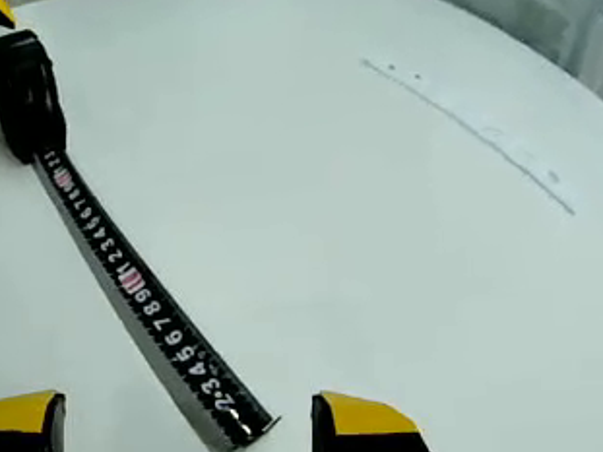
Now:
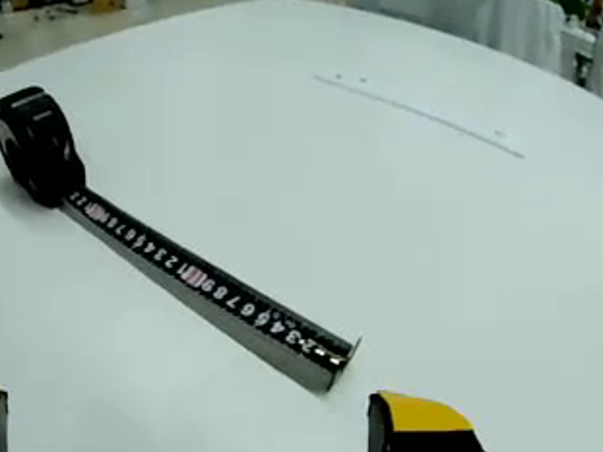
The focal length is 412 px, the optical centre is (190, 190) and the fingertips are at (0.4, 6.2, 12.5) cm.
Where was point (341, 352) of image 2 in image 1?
[257, 421]
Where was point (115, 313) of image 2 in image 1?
[43, 299]
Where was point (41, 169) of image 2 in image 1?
[17, 122]
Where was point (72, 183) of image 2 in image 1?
[50, 140]
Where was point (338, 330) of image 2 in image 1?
[260, 398]
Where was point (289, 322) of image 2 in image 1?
[212, 368]
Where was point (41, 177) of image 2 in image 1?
[15, 130]
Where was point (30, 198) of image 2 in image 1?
[8, 148]
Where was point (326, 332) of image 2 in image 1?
[248, 393]
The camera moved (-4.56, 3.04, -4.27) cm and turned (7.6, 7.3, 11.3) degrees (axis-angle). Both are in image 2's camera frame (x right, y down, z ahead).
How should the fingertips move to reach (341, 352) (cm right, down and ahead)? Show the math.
In image 1: (257, 421)
Lens distortion: large, but it has little effect on this depth
With the camera's turn undone = (257, 421) rotated by (-7.6, -7.3, -11.3) degrees = (260, 479)
Shift in y = 479 - 352 = 127 px
Pixels from centre = 479 - 190 = 289 px
Depth = (focal length * move down - pixels from centre * move ahead) / shift = (412 * 3.04 - 289 * (-4.27)) / 127 = (1252.48 - (-1234.03)) / 127 = 2486.51 / 127 = 19.6 cm
Right of the camera: about 8.0 cm
Down from the camera: about 8.5 cm
From the fingertips = (right, down, depth) - fingertips = (8.0, 8.5, 19.6) - (0.4, 6.2, 12.5) = (7.6, 2.3, 7.1) cm
Between the fingers? no
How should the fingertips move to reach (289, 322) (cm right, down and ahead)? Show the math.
In image 1: (212, 368)
Lens distortion: large, but it has little effect on this depth
With the camera's turn undone = (212, 368) rotated by (-7.6, -7.3, -11.3) degrees = (202, 433)
Shift in y = 433 - 322 = 111 px
Pixels from centre = 433 - 190 = 243 px
Depth = (focal length * move down - pixels from centre * move ahead) / shift = (412 * 3.04 - 243 * (-4.27)) / 111 = (1252.48 - (-1037.61)) / 111 = 2290.09 / 111 = 20.6 cm
Right of the camera: about 5.3 cm
Down from the camera: about 7.0 cm
From the fingertips = (right, down, depth) - fingertips = (5.3, 7.0, 20.6) - (0.4, 6.2, 12.5) = (4.9, 0.8, 8.1) cm
Between the fingers? no
